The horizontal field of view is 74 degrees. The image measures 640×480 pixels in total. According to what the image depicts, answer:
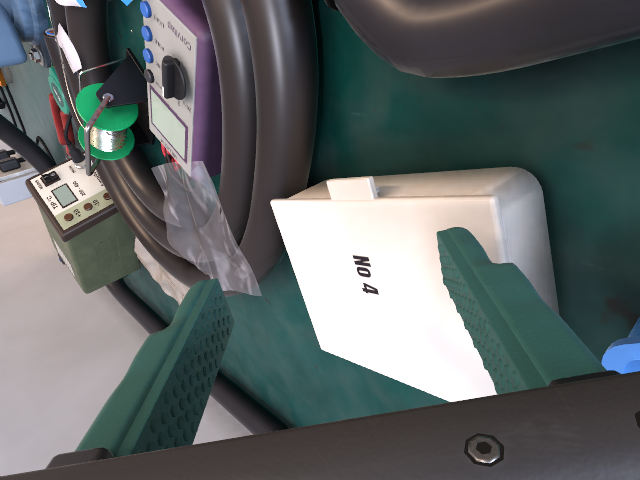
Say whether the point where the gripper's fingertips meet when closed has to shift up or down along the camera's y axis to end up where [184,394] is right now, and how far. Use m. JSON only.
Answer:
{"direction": "down", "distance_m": 0.026}

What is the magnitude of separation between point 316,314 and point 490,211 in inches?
6.07

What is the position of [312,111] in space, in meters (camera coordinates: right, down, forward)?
(-0.004, -0.074, 0.247)

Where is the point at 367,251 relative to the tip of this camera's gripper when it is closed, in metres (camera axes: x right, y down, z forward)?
(0.020, -0.008, 0.064)

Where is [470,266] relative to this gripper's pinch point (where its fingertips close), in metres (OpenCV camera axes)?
(0.038, -0.007, -0.034)

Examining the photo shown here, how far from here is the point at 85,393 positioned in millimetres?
855

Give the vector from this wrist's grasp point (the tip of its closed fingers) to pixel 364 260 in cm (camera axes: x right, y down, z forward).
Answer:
(1.9, -0.3, 6.8)

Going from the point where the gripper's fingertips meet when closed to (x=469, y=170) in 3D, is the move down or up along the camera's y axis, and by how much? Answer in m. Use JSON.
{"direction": "up", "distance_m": 0.046}

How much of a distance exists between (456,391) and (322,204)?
11.5cm

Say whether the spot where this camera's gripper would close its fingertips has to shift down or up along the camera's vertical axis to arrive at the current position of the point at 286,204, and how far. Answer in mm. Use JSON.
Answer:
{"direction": "up", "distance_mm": 35}

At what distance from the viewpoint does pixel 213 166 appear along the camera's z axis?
36.3 cm

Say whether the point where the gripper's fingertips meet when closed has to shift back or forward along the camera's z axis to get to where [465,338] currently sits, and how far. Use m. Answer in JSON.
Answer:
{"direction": "forward", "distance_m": 0.039}

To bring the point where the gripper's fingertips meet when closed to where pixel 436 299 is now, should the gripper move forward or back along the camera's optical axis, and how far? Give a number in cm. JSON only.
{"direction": "forward", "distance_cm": 4.2}

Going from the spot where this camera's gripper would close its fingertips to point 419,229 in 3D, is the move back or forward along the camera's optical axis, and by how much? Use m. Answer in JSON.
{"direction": "forward", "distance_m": 0.032}

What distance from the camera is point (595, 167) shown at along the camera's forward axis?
16.6 cm

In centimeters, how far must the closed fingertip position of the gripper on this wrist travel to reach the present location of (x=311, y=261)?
10.7

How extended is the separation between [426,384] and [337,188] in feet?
0.37

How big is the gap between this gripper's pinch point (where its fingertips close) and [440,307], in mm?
69

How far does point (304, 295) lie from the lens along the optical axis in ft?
0.93

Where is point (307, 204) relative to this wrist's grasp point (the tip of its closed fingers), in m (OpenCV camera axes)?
(-0.010, -0.033, 0.084)
